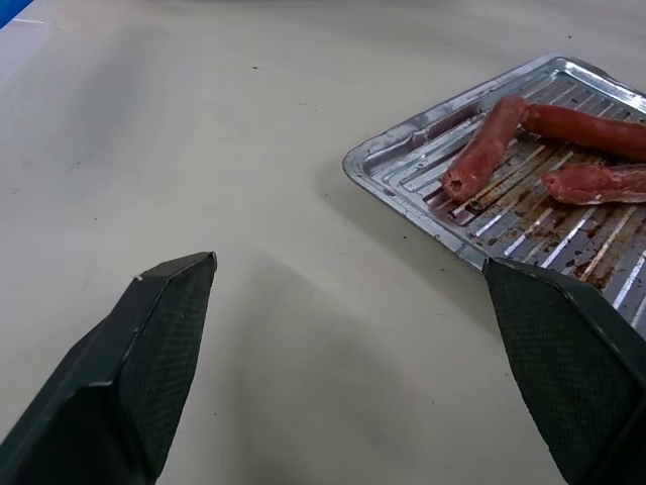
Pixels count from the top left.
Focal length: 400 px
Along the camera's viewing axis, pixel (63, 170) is 165 mm out.
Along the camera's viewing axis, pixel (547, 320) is 75 mm out.
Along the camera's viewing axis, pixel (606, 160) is 204 mm out.
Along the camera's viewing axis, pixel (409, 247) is 159 mm out.
